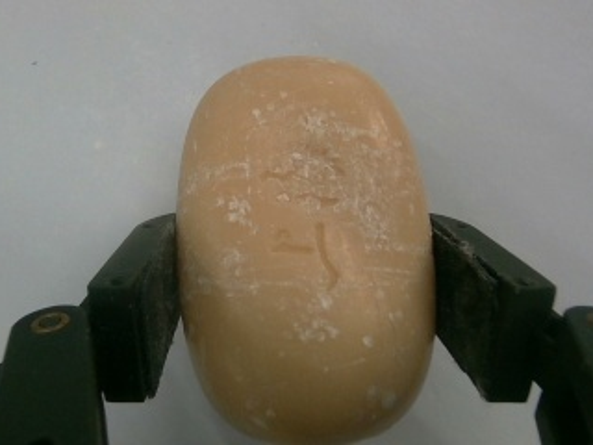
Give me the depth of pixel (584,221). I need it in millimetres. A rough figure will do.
140 mm.
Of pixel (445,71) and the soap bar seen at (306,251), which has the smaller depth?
The soap bar seen at (306,251).
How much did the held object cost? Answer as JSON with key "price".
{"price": "can't tell from the photo"}
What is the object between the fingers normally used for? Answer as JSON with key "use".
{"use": "washing hands or body"}
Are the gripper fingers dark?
Yes, they are dark.
